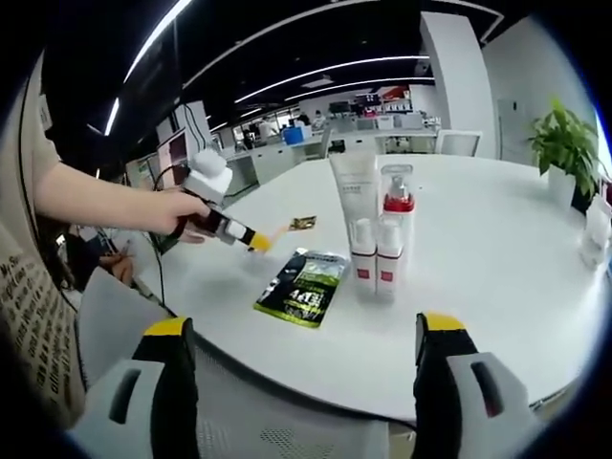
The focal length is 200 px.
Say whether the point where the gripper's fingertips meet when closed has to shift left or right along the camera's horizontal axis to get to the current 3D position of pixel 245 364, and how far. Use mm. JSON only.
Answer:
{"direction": "left", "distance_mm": 87}

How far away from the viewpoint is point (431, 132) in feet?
6.612

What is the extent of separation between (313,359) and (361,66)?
575.8 centimetres

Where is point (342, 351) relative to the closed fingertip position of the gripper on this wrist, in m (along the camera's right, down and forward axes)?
(0.035, 0.089, 0.076)

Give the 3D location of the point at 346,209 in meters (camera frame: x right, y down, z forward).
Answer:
(0.057, -0.026, 0.263)

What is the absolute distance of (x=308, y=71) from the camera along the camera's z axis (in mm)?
3692

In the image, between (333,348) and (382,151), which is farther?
(382,151)

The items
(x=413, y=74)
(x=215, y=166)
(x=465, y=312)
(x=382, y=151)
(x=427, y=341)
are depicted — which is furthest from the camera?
(x=413, y=74)

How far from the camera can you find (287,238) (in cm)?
46.8

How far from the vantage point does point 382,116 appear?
98.85 inches

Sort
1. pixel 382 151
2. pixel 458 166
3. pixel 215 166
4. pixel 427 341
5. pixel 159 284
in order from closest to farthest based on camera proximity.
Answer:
pixel 427 341
pixel 215 166
pixel 159 284
pixel 458 166
pixel 382 151

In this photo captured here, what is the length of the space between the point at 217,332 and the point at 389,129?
3161 millimetres

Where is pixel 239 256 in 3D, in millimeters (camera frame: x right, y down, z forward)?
(-148, 63, 443)

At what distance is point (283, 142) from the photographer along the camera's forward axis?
331.0 cm

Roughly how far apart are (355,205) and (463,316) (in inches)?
8.48

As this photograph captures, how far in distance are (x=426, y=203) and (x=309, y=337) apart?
0.445 meters

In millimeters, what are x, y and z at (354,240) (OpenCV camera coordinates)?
(59, 13, 229)

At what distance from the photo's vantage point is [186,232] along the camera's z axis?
30.2 centimetres

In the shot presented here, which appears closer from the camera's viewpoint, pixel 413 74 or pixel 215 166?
pixel 215 166

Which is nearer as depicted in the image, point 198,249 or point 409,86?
point 198,249

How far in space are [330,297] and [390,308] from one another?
8.9 cm

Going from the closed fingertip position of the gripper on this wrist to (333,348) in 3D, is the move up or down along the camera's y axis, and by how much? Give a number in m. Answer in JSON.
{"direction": "down", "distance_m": 0.088}

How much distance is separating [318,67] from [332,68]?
33.3cm

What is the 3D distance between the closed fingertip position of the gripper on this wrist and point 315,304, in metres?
0.158

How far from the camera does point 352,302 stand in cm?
26.7

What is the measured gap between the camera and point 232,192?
381.9 centimetres

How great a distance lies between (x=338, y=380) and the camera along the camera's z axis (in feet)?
0.564
